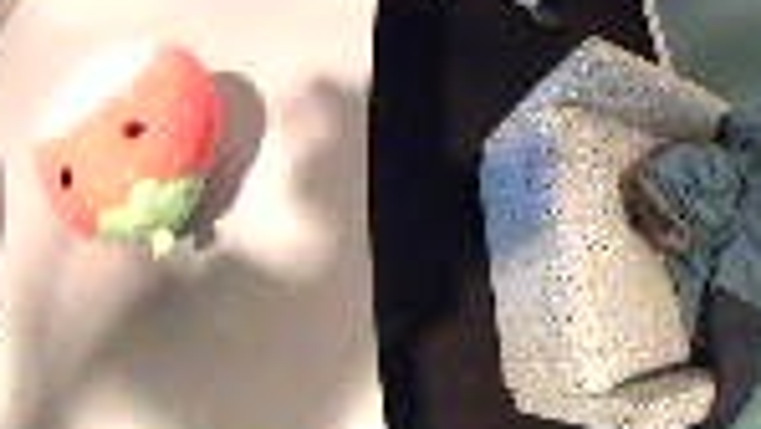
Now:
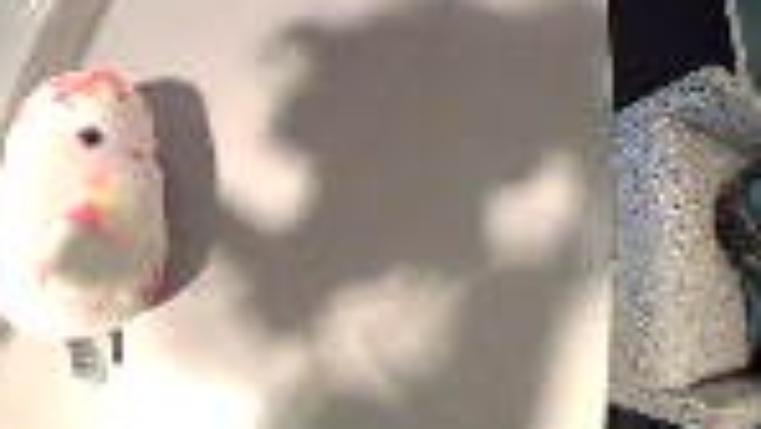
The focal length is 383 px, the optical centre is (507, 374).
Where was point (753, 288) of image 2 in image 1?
[681, 271]
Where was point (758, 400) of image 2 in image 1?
[698, 391]
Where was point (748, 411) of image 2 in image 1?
[686, 404]
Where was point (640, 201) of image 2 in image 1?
[534, 199]
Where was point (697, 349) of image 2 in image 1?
[621, 346]
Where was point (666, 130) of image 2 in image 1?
[553, 119]
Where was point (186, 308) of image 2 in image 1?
out of view
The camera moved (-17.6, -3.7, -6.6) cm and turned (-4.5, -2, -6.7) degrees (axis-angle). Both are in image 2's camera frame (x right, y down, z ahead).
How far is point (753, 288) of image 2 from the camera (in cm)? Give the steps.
Match in image 1: (681, 271)
Lens distortion: too large to triangulate
Estimated depth ≈ 93.7 cm
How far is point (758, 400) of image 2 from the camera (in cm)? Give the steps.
Match in image 1: (698, 391)
Lens distortion: too large to triangulate
Estimated depth ≈ 79.3 cm
